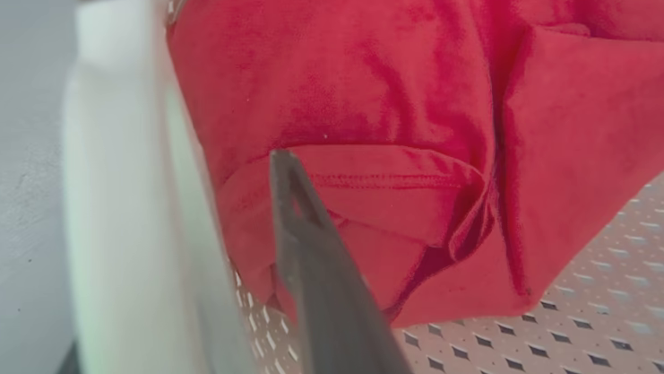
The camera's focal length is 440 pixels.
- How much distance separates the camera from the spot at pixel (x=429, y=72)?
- Approx. 18.8cm.
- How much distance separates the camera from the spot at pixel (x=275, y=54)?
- Approx. 17.5cm.
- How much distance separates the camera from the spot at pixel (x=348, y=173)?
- Approx. 17.3cm.
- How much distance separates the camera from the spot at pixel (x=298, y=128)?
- Approx. 17.7cm.
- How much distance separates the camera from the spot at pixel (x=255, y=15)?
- Approx. 17.6cm.
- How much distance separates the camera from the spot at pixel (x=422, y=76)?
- Approx. 18.7cm.
